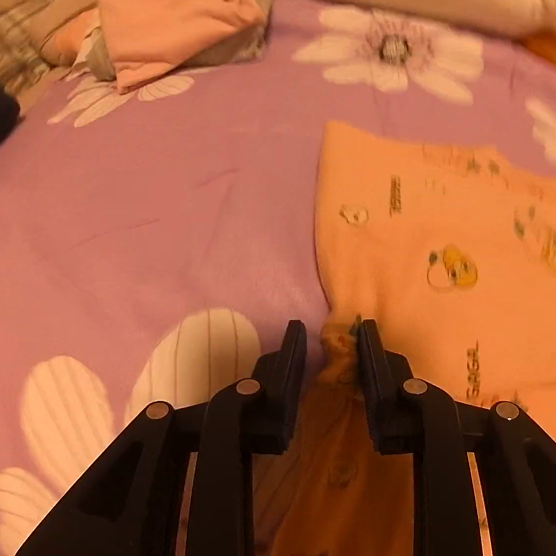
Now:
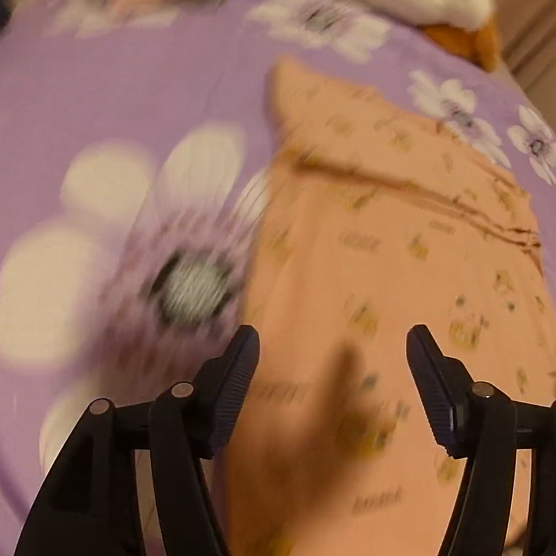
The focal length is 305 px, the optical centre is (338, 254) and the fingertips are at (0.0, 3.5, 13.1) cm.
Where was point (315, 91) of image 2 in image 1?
[396, 164]
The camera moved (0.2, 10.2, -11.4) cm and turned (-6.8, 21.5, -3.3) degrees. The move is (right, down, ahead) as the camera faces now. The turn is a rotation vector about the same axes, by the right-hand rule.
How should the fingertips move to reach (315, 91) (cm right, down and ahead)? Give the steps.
Match in image 1: (396, 164)
Lens distortion: too large to triangulate
Depth ≈ 28.0 cm
Right of the camera ≈ -2.3 cm
Down from the camera ≈ -16.7 cm
From the fingertips = (right, down, depth) - fingertips = (-2.3, -16.7, 28.0) - (0.0, 3.5, 13.1) = (-2.3, -20.2, 14.9) cm
Is that point where the fingertips would close? no
